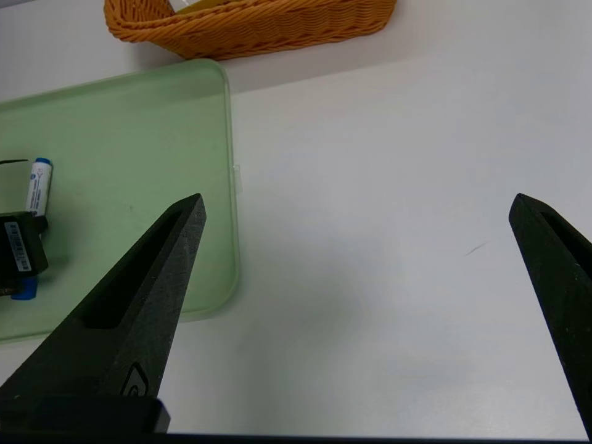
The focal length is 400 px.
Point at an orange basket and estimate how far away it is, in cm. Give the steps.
Position in the image: (242, 28)
Edges: (109, 29), (379, 29)
Apparent size = 379 − 109 = 270 px
True size ≈ 25.7 cm
Depth = focal length × true size ÷ apparent size = 400 × 25.7 ÷ 270 = 38.1 cm
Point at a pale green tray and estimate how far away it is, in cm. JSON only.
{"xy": [130, 131], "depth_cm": 41.9}
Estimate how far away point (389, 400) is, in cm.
30.4
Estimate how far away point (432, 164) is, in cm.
36.3
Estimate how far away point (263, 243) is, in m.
0.360
